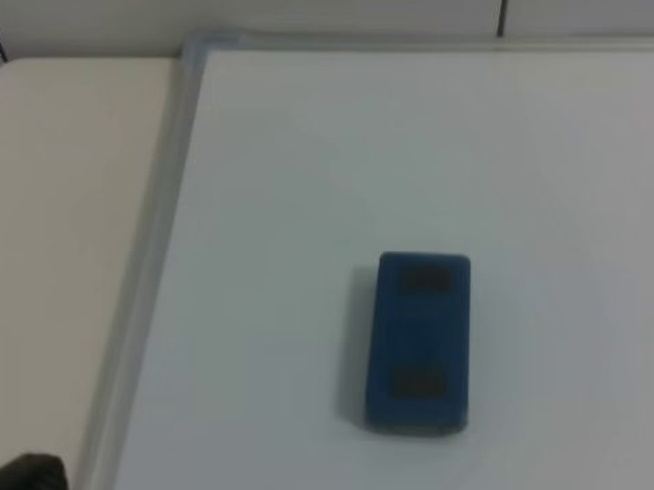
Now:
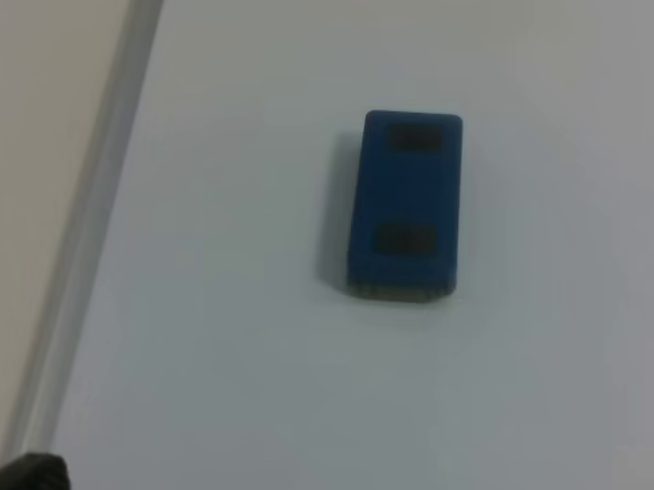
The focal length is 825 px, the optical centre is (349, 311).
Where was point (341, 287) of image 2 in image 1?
[359, 423]
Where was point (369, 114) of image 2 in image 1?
[383, 256]
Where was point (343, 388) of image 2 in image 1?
out of view
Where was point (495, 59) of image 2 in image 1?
[501, 191]
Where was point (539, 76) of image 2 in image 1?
[542, 209]
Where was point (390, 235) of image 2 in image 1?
[404, 376]
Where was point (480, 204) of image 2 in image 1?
[489, 338]
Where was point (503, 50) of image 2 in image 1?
[508, 183]
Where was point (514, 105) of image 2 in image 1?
[520, 237]
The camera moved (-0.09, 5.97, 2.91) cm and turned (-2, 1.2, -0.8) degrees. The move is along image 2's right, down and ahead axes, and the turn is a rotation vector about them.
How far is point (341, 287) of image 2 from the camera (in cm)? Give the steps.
Same point in image 1: (359, 423)
Lens distortion: small
With the camera's turn undone = (359, 423) rotated by (2, -1.2, 0.8) degrees = (340, 394)
Disparity in y = 394 − 287 = 107 px
Pixels from centre = 394 − 311 = 83 px
Depth = (focal length × move down − pixels from centre × move ahead) ÷ disparity = (825 × 5.97 − 83 × 2.91) ÷ 107 = (4925.25 − 241.53) ÷ 107 = 4683.72 ÷ 107 = 43.8 cm
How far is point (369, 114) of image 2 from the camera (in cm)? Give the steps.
Same point in image 1: (383, 256)
Lens distortion: small
With the camera's turn undone = (383, 256) rotated by (2, -1.2, 0.8) degrees = (367, 227)
Disparity in y = 227 − 114 = 113 px
Pixels from centre = 227 − 311 = -84 px
Depth = (focal length × move down − pixels from centre × move ahead) ÷ disparity = (825 × 5.97 − (-84) × 2.91) ÷ 113 = (4925.25 − (-244.44)) ÷ 113 = 5169.69 ÷ 113 = 45.7 cm
